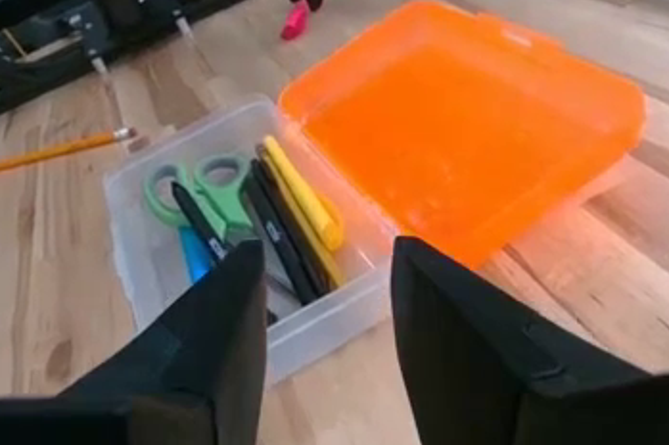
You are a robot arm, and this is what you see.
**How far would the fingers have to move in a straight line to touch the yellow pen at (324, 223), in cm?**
23.9

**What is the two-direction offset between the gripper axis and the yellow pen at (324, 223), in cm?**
right 2.1, down 10.2

